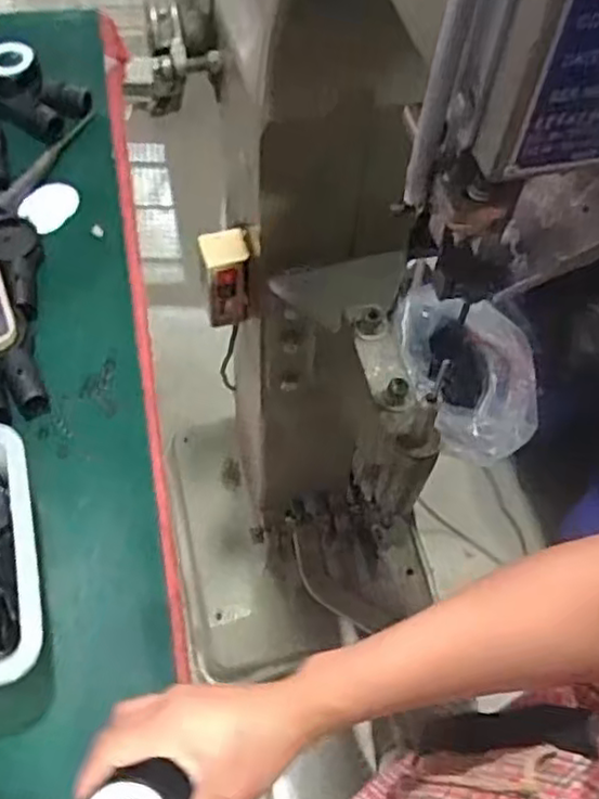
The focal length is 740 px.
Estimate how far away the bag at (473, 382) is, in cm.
71.2
